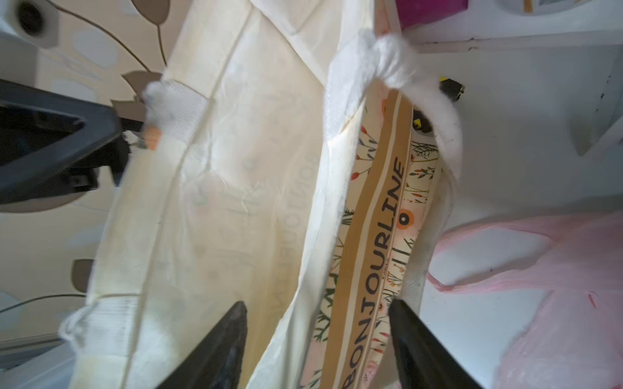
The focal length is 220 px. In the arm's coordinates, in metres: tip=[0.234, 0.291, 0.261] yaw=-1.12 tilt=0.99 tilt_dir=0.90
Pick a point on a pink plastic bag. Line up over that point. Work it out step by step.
Pink plastic bag: at (568, 353)
Spot straight below the gripper: (317, 313)
Error right in the picture ≈ 0.122 m
Error up in the picture ≈ -0.048 m
Picture right, in the arm's axes = (cos(yaw), sin(yaw)) = (cos(-1.12), sin(-1.12)) = (0.436, -0.900)
Picture up, in the arm's axes = (-sin(yaw), cos(yaw)) = (0.900, 0.436)
Move = error right × picture right + error up × picture up = 0.122 × (0.436, -0.900) + (-0.048) × (0.900, 0.436) = (0.010, -0.131) m
Target = tip + move = (0.234, 0.291) + (0.010, -0.131) = (0.244, 0.160) m
Length of the move = √(0.010² + (-0.131)²) = 0.131 m
Already lined up (within 0.02 m)? 0.131 ≥ 0.02, so no
